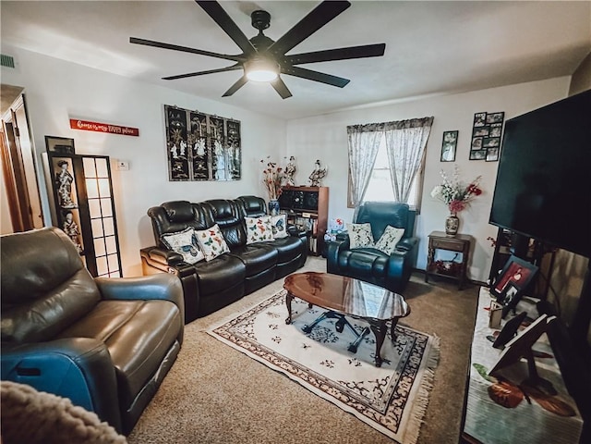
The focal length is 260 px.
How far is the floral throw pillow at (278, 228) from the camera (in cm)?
399.0
